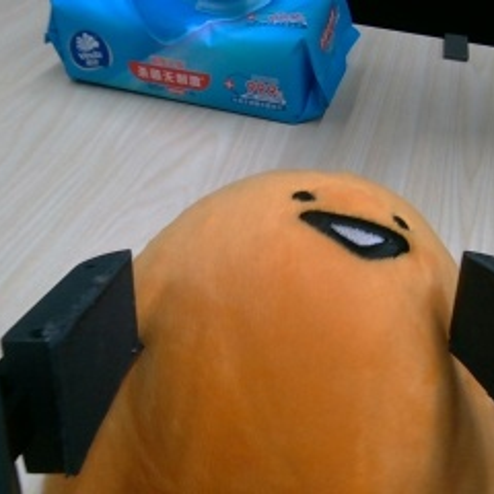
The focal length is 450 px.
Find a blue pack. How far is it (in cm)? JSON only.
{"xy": [210, 48], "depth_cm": 28.9}
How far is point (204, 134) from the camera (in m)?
0.307
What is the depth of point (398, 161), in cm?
29.3
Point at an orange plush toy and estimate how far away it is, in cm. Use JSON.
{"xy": [303, 340], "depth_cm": 8.2}
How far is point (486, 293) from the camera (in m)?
0.084
